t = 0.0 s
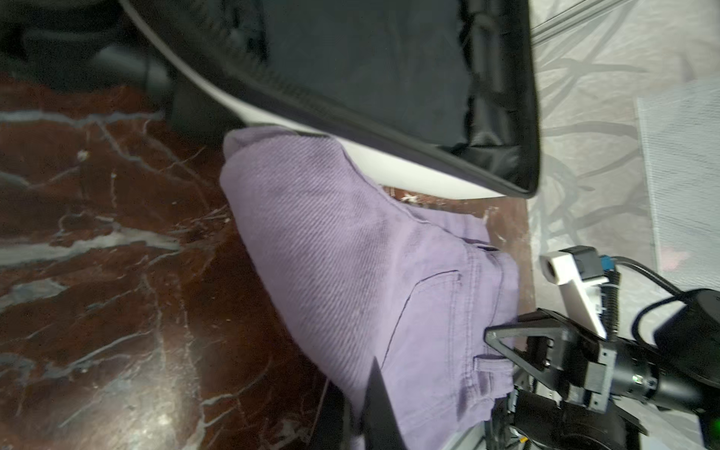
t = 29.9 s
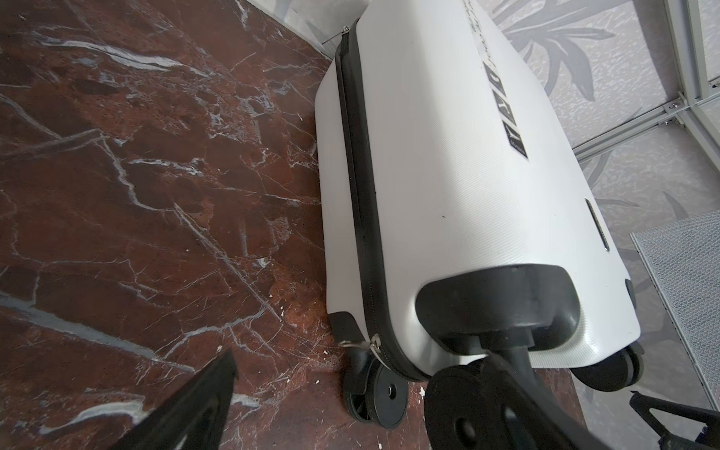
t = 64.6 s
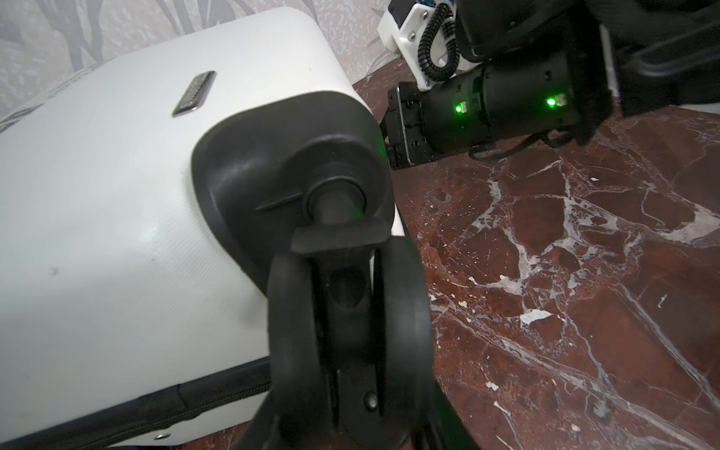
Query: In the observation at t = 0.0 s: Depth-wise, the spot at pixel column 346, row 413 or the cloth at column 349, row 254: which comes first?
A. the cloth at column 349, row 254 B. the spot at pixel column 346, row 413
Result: B
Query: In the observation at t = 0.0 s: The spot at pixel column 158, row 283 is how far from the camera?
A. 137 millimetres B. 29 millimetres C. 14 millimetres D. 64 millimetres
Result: A
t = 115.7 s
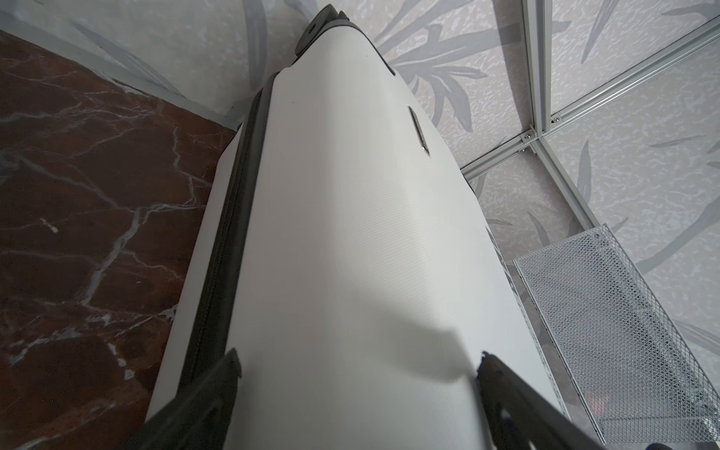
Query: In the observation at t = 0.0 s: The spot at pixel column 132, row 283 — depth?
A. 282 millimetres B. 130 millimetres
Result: B
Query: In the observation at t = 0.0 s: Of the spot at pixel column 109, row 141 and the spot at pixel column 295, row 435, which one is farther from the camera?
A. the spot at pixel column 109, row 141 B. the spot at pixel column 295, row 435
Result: B
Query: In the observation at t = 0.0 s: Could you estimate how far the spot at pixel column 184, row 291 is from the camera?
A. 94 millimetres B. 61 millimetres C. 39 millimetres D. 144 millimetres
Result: D
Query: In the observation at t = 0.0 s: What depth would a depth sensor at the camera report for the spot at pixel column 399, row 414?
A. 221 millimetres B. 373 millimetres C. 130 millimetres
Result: A
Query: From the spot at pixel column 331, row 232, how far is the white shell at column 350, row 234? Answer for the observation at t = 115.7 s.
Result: 8 millimetres
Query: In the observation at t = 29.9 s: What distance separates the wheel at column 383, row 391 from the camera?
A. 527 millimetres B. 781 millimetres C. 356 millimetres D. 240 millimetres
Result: D
